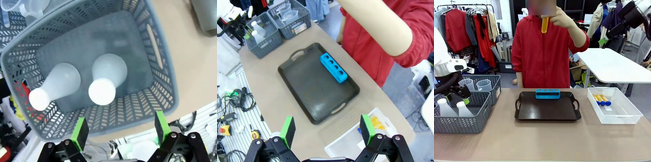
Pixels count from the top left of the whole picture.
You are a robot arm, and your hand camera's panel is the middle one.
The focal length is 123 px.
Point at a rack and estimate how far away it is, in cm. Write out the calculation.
Pixel: (333, 68)
Edge pixels: (322, 54), (344, 80)
Size in pixels = √((344 − 322)² + (80 − 54)²) = 34 px
Real size ≈ 17.7 cm
Distance = focal length × real size ÷ size in pixels = 123 × 17.7 ÷ 34 = 64.0 cm
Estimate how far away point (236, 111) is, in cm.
75.7
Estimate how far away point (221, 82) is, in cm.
66.3
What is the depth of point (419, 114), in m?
1.306
